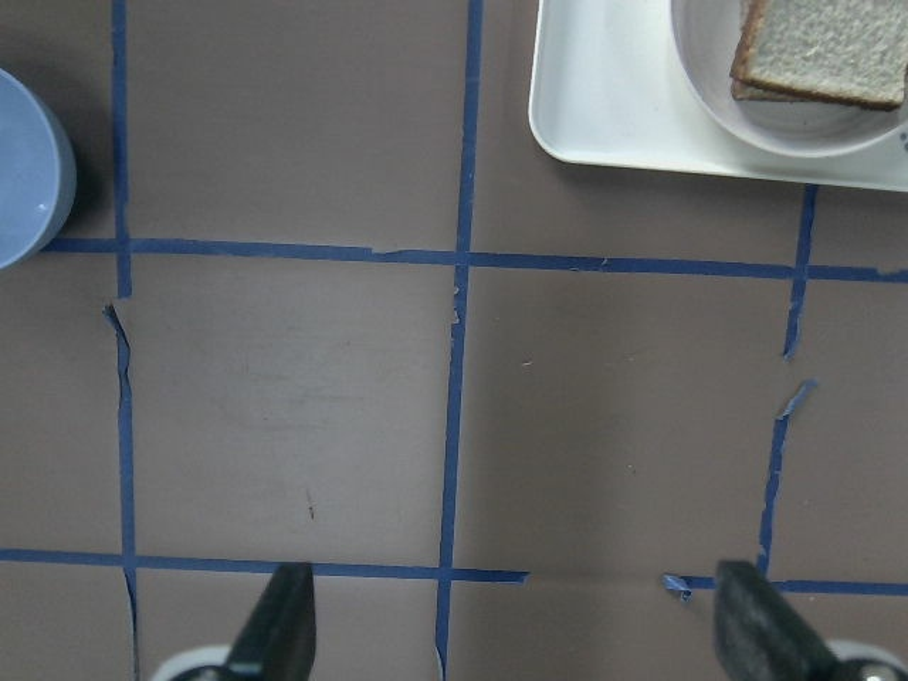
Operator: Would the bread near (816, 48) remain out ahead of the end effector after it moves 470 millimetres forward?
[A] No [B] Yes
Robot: [A] No
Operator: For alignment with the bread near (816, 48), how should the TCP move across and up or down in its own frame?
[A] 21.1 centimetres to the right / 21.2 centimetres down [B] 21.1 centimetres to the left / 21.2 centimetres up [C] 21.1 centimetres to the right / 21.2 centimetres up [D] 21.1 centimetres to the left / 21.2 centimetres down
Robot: [C] 21.1 centimetres to the right / 21.2 centimetres up
